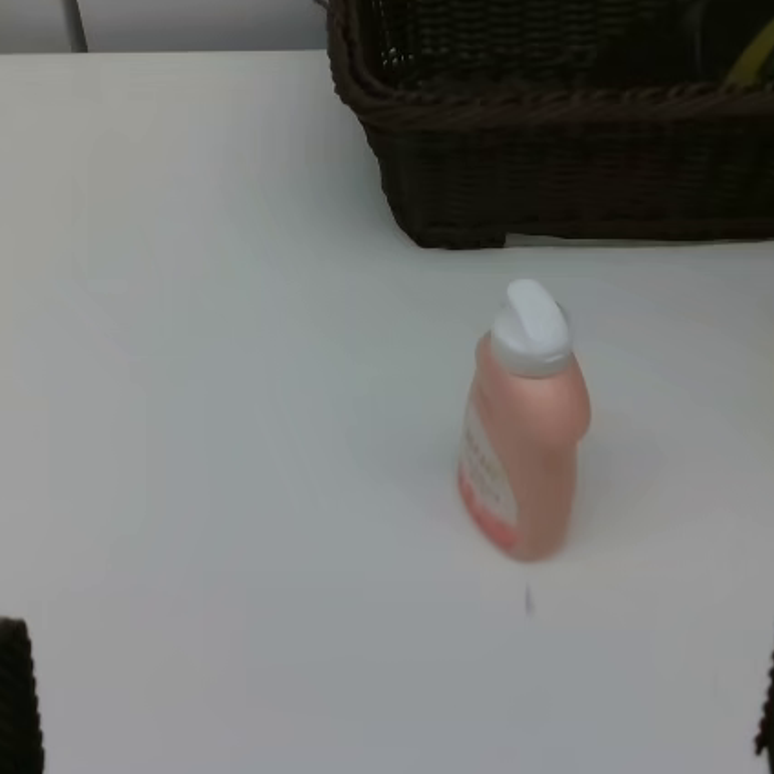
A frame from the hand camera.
Query: Does moving the dark basket at (x=601, y=148) to the image centre require decreasing its x-coordinate?
Result: yes
Query: Is a small rightward camera yaw a good way to centre the dark basket at (x=601, y=148)?
Result: yes
